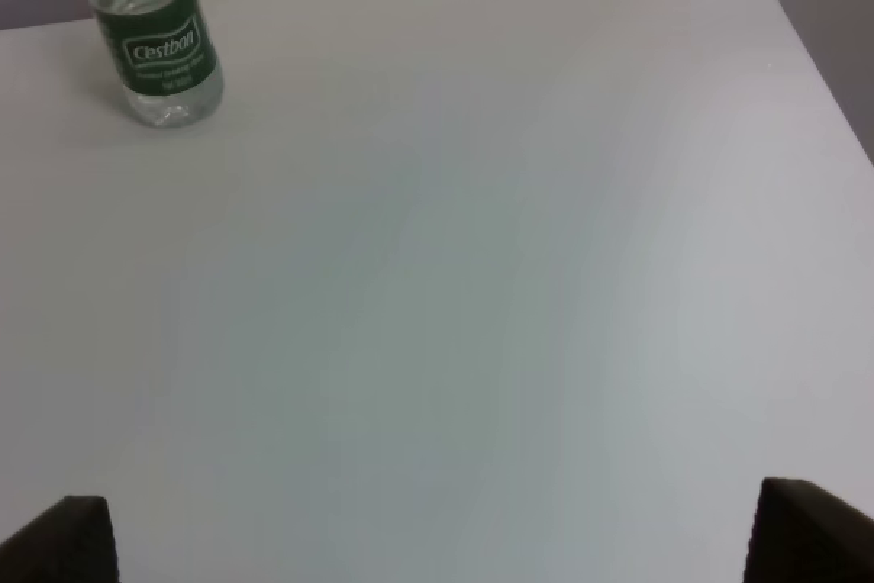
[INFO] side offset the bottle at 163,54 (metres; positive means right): -0.117
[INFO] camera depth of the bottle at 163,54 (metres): 0.444
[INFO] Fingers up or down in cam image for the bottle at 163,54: up
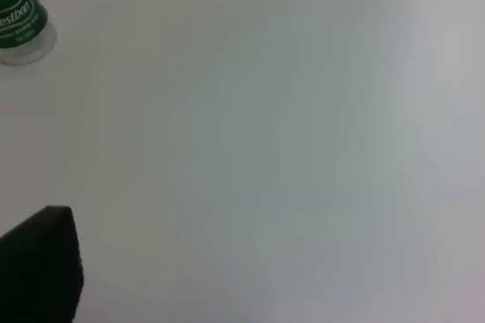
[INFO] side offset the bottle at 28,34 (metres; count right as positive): -0.178
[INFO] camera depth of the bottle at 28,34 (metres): 0.391
